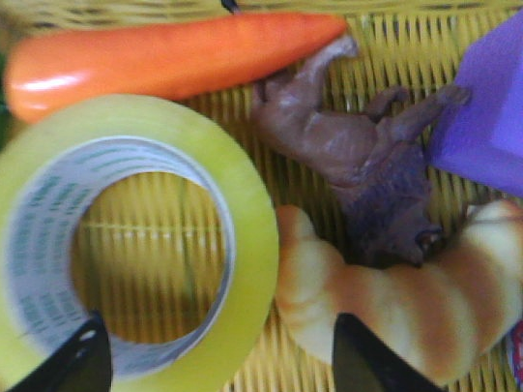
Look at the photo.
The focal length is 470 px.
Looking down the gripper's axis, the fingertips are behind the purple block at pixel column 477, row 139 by 81 mm.
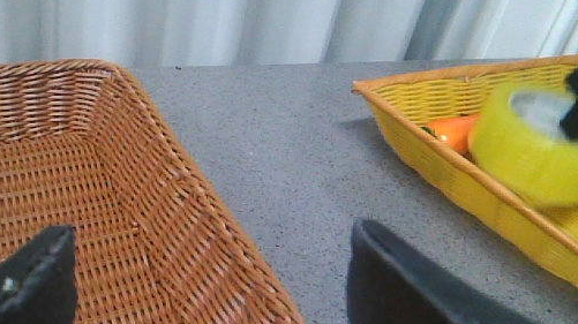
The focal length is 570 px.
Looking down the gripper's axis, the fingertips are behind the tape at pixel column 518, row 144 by 320 mm.
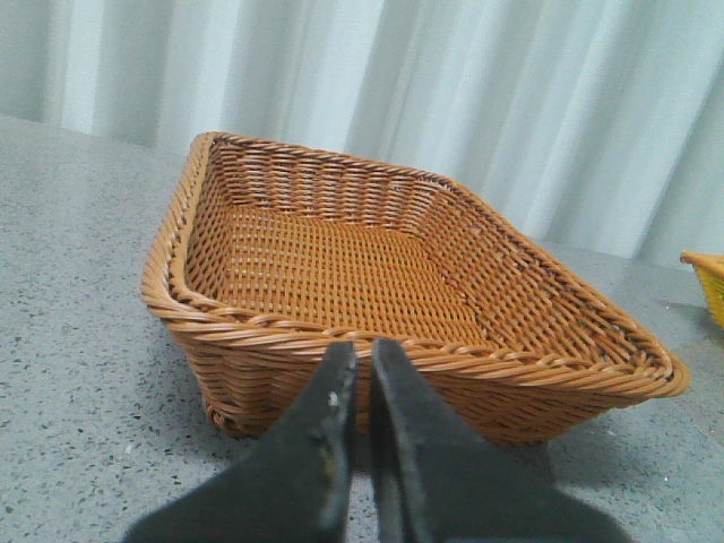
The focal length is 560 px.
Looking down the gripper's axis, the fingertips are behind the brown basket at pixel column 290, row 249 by 283 mm.
